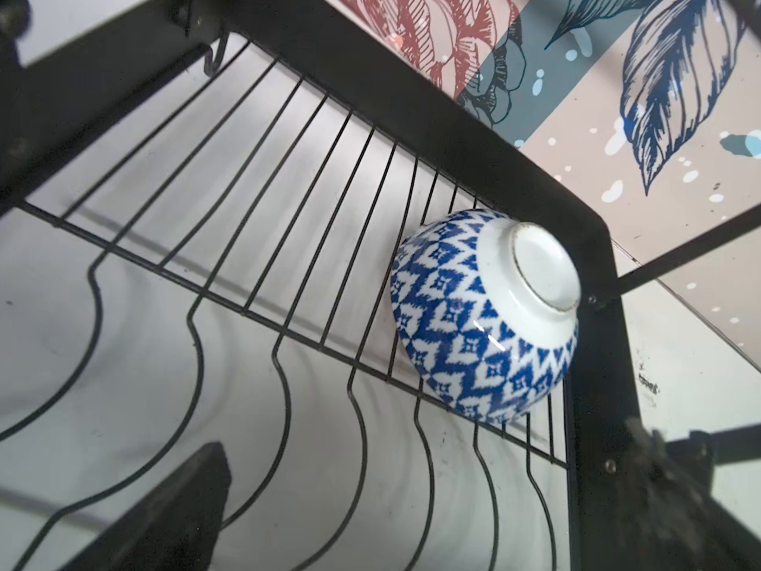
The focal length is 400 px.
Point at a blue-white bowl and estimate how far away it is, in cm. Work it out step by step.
Location: (483, 274)
Opposite edges: (408, 354), (573, 267)
Apparent span = √((573 - 408)² + (354 - 267)²) = 187 px
Real span ≈ 9.4 cm
Distance = focal length · real span / apparent span = 400 · 9.4 / 187 = 20.1 cm
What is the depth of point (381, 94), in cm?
25.8
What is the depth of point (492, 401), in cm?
19.4
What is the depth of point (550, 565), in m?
0.20
